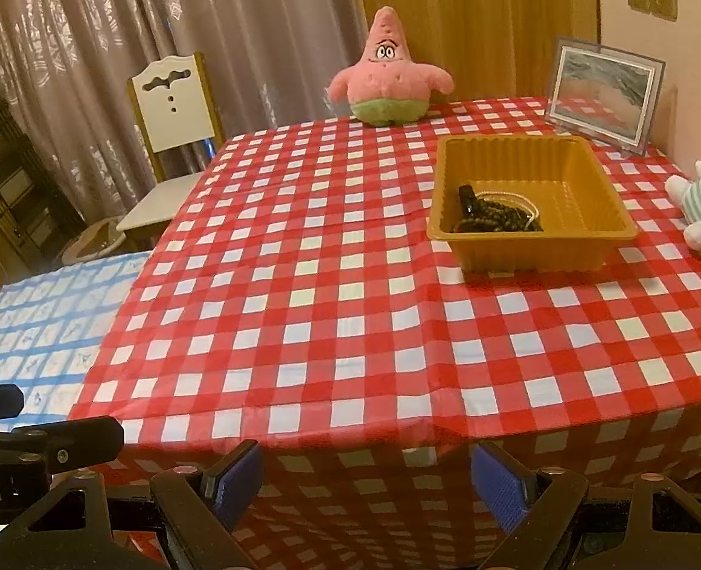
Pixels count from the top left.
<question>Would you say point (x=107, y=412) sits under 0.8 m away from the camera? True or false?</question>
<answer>true</answer>
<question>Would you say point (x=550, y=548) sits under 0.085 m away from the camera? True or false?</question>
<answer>true</answer>
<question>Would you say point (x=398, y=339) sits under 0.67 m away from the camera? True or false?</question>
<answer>true</answer>
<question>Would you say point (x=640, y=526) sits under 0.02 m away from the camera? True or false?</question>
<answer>false</answer>
